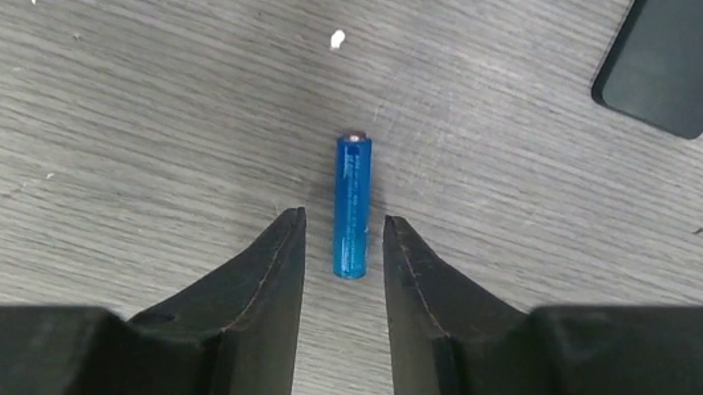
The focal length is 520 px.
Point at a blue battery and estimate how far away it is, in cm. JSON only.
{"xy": [354, 149], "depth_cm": 14.8}
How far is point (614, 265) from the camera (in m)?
0.173
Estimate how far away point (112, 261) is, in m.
0.158
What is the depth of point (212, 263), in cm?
16.1
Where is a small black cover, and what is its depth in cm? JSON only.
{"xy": [699, 13], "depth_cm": 14.5}
